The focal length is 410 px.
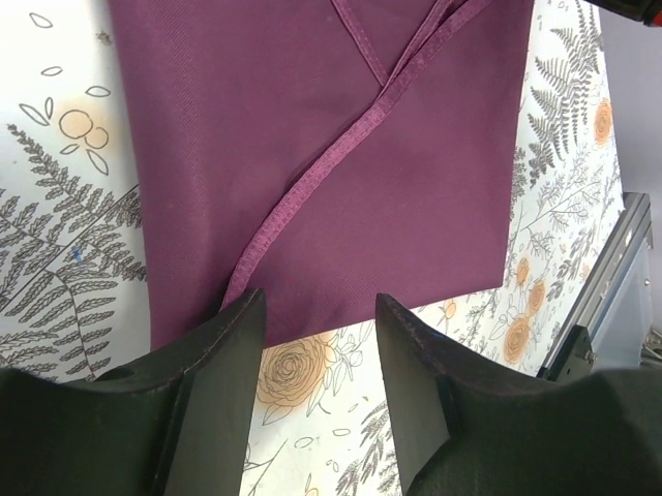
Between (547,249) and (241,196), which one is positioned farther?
(547,249)

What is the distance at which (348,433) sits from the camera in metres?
0.21

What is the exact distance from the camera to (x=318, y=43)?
0.16 metres

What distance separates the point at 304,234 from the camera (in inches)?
6.71

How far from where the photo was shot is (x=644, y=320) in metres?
0.56

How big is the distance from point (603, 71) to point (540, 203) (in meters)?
0.15

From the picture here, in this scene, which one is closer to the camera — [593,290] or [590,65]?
[590,65]

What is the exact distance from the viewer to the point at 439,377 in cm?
7.3

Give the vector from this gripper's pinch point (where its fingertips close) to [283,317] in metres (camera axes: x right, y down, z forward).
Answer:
(-0.015, 0.010, 0.020)

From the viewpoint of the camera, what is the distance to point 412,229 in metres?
0.21

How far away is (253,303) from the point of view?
5.14 inches

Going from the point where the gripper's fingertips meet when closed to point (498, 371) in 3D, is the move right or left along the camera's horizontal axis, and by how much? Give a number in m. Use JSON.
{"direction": "right", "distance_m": 0.035}

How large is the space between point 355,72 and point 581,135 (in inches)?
10.39

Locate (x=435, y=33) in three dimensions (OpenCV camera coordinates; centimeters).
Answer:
(5.6, -10.8, 19.9)

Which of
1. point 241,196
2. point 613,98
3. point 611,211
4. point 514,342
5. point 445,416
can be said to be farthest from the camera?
point 611,211

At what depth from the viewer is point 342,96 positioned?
0.565ft

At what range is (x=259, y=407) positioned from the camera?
0.18 m

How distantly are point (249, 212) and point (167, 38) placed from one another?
6.2 centimetres

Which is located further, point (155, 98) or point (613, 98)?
point (613, 98)

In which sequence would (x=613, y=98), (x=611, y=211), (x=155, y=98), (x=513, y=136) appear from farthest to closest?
1. (x=611, y=211)
2. (x=613, y=98)
3. (x=513, y=136)
4. (x=155, y=98)

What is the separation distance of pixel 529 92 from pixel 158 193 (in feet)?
0.85

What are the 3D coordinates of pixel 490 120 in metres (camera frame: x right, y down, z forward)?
(0.098, -0.076, 0.234)

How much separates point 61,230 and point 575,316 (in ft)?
1.43

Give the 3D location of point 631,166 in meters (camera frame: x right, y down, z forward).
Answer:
(0.341, -0.094, 0.442)

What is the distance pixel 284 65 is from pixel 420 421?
0.13m

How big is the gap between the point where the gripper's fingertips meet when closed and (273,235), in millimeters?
32

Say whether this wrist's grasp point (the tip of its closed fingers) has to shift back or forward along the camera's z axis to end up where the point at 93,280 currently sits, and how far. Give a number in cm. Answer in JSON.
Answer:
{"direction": "back", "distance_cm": 2.1}
